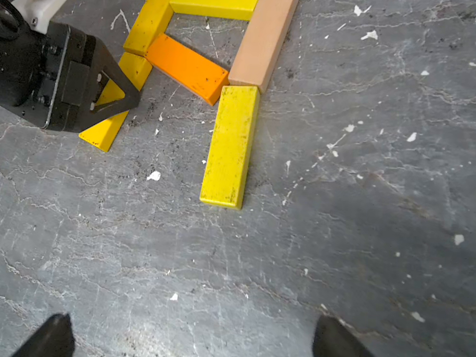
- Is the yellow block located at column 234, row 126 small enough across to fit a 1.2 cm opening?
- no
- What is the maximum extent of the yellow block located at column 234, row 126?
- 8.9 cm
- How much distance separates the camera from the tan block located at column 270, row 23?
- 26.9 cm
